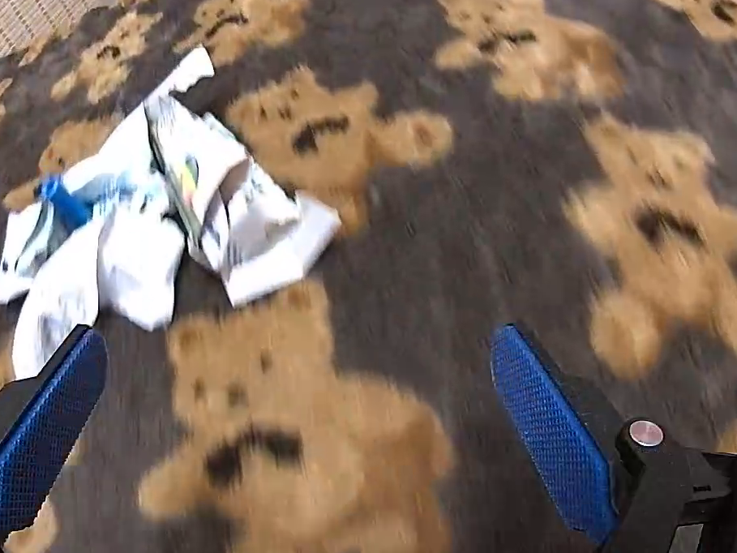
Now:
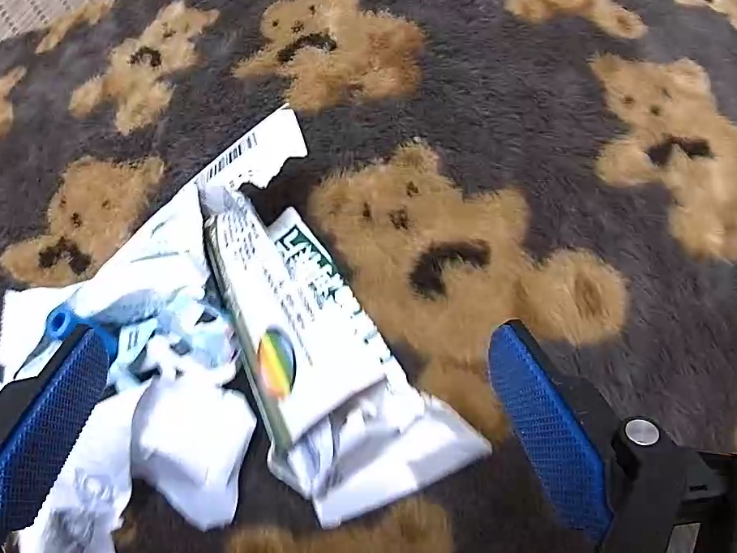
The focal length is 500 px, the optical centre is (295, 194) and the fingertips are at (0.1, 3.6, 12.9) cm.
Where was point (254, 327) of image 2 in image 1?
[177, 165]
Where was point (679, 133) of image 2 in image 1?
[508, 30]
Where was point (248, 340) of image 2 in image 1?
[174, 176]
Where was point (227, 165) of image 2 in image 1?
[162, 87]
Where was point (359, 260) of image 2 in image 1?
[257, 141]
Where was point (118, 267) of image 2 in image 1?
[88, 165]
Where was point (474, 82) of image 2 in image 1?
[346, 24]
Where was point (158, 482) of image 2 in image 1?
[119, 301]
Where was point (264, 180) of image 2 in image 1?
[185, 87]
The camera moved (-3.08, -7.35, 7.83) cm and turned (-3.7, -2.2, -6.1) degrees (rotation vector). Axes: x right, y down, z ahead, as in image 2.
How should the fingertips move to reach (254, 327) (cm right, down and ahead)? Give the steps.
Same point in image 1: (177, 165)
Lens distortion: small
Corrected for the turn = (177, 165) rotated by (3.7, 2.2, 6.1) degrees = (202, 121)
Parallax in y = 121 − 327 = -206 px
Pixels from centre = 121 − 194 = -73 px
Depth = (focal length × move down − pixels from centre × move ahead) / parallax = (500 × (-7.35) − (-73) × 7.83) / (-206) = (-3675 − (-571.59)) / (-206) = -3103.41 / (-206) = 15.1 cm
Right of the camera = (x − centre x) × depth / focal length = (254 − 295) × 15.1 / 500 = -1.2 cm
Down from the camera = (y − centre y) × depth / focal length = (327 − 194) × 15.1 / 500 = 4.0 cm
Offset = (right, down, depth) − fingertips = (-1.2, 4.0, 15.1) − (0.1, 3.6, 12.9) = (-1.3, 0.4, 2.2) cm
Is that point where the fingertips would close? no
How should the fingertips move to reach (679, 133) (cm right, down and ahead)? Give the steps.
Same point in image 1: (508, 30)
Lens distortion: too large to triangulate
Depth by eye ≈ 18.3 cm
Right of the camera ≈ 18.2 cm
Down from the camera ≈ -2.9 cm
Offset = (right, down, depth) − fingertips = (18.2, -2.9, 18.3) − (0.1, 3.6, 12.9) = (18.1, -6.5, 5.4) cm
Is that point where the fingertips would close? no
